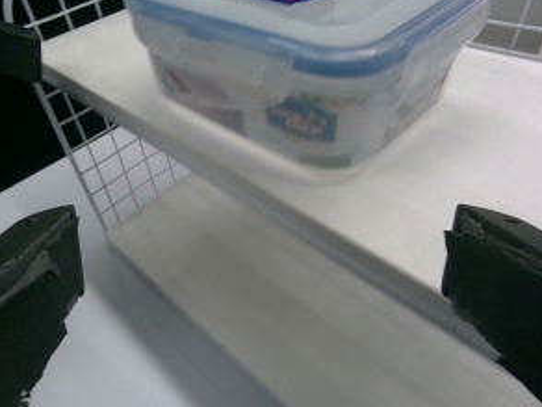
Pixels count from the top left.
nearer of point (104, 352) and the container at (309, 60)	the container at (309, 60)
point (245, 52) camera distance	13.1 centimeters
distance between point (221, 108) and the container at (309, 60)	5.9 centimeters
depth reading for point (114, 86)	21.5 centimeters
